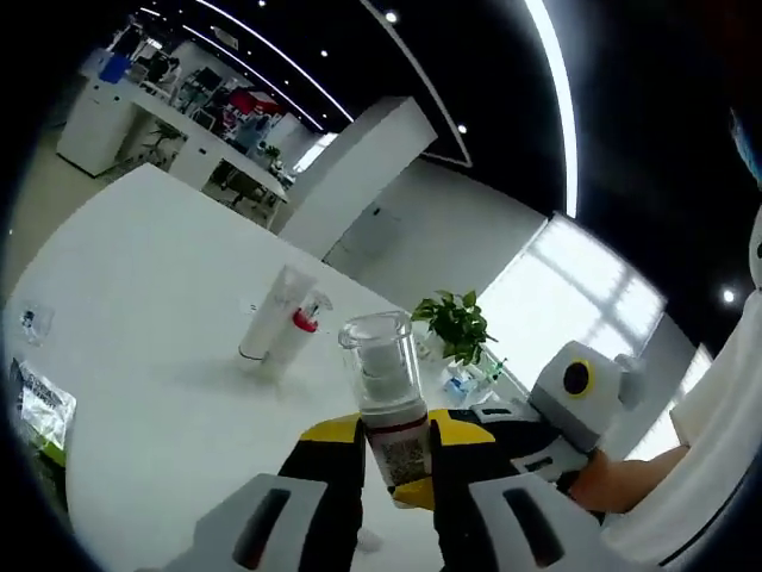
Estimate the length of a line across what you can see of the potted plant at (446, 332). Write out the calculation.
Actual size: about 27.5 cm
Endpoints: (428, 344), (480, 313)
Size in the image = sqrt((480 - 428)^2 + (344 - 313)^2) = 61 px
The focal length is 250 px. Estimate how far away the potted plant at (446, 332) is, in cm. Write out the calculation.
Depth = focal length * actual size / size in the image = 250 * 27.5 / 61 = 112.7 cm
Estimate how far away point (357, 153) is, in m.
2.300
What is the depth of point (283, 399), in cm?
34.9
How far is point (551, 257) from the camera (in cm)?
225.7
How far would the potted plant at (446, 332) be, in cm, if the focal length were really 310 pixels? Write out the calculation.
Depth = focal length * actual size / size in the image = 310 * 27.5 / 61 = 139.8 cm
